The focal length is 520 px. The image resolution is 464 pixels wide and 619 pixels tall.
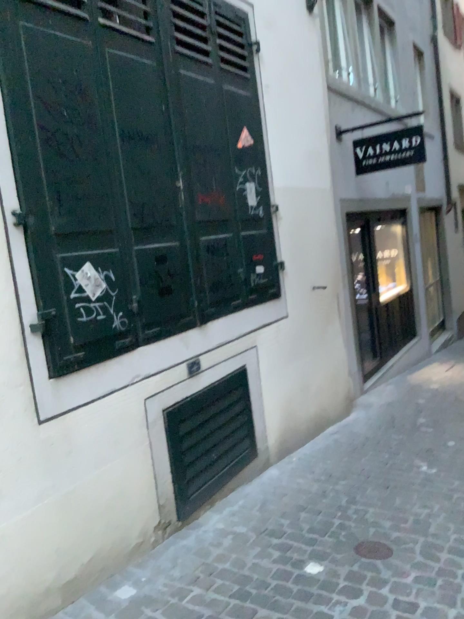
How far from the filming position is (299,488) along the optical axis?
3.29 m

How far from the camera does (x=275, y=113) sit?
3.92 m

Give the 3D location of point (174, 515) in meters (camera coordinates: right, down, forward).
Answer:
(-0.31, 1.14, 2.77)

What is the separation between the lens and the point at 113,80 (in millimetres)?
2482

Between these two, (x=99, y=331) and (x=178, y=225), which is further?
(x=178, y=225)

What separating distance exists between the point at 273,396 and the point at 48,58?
257 centimetres

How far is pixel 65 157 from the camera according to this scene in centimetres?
223

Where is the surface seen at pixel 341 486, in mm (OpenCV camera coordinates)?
(704, 1174, 3311)

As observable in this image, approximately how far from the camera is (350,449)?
13.2ft

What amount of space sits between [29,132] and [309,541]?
2.32m

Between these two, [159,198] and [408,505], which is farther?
[408,505]

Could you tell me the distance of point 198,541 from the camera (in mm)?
2666

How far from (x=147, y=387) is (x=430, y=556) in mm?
1596

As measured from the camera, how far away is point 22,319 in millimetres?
2039

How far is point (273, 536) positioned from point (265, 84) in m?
3.05

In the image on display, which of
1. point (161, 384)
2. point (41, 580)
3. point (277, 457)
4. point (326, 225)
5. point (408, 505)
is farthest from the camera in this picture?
point (326, 225)

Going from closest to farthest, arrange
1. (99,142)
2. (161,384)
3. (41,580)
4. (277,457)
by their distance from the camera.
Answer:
(41,580) < (99,142) < (161,384) < (277,457)

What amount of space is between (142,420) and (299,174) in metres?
2.52

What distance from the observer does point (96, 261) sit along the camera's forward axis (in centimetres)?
237

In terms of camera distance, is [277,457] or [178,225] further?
[277,457]

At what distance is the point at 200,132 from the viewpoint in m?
3.11

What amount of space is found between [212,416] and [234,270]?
94cm

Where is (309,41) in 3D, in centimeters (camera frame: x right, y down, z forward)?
(69, -229, 453)
